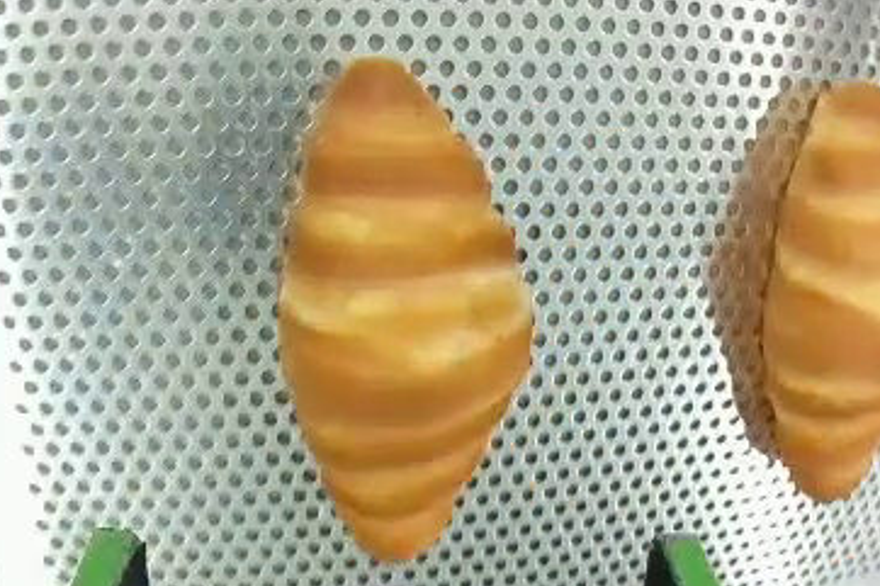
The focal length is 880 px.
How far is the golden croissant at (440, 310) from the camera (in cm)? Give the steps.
Real span ~ 6.4 cm
Endpoints: (280, 310), (528, 310)
Span in the image = 528 - 280 = 248 px
Distance from the camera = focal length * real span / span in the image = 880 * 6.4 / 248 = 22.7 cm
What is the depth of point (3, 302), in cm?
24.1
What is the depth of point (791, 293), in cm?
25.6
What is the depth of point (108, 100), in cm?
22.8
